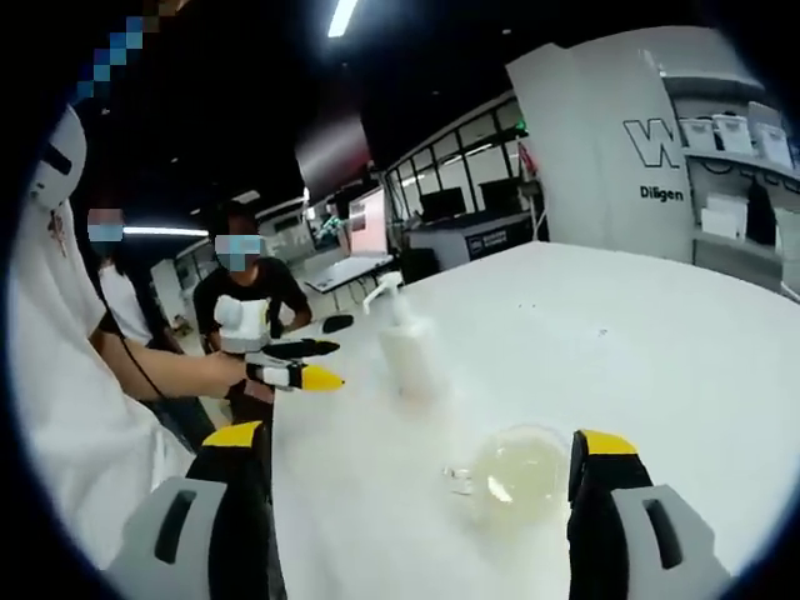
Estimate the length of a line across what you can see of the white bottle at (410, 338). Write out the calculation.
True span ≈ 7.9 cm
Opposite edges: (384, 350), (432, 330)
Span in pixels = √((432 − 384)² + (350 − 330)²) = 52 px
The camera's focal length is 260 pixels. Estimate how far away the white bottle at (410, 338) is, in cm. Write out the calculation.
Distance = focal length × true span / span in pixels = 260 × 7.9 / 52 = 39.5 cm
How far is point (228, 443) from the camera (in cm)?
7.5
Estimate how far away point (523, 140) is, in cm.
231.2
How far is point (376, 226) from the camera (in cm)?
91.1
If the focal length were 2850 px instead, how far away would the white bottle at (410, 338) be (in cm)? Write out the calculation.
Distance = focal length × true span / span in pixels = 2850 × 7.9 / 52 = 433.0 cm
